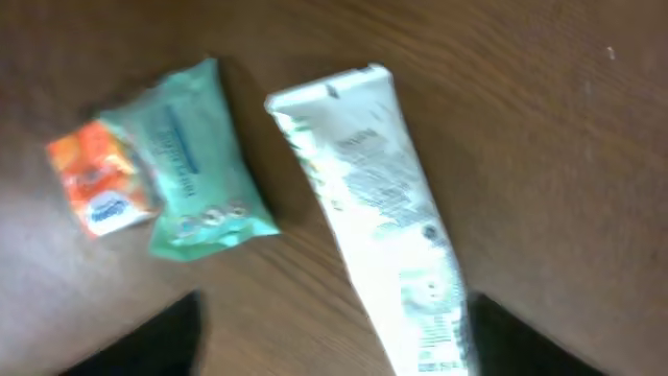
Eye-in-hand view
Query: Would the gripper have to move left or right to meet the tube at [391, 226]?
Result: right
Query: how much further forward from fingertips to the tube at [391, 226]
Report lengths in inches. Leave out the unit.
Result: 3.8
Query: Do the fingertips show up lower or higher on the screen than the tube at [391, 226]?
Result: lower
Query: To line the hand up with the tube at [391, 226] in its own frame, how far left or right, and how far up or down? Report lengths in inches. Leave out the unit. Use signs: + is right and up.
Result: (1.3, -1.2)
